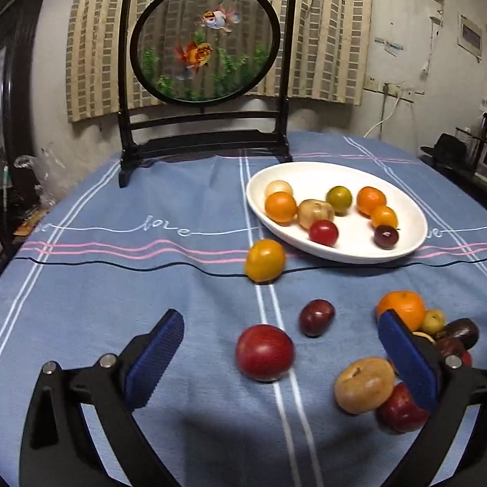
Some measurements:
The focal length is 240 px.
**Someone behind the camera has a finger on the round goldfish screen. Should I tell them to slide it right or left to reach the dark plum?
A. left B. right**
B

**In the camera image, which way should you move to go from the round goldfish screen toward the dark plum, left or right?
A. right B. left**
A

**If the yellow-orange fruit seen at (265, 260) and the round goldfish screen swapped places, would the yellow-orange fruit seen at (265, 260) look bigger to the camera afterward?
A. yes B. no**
B

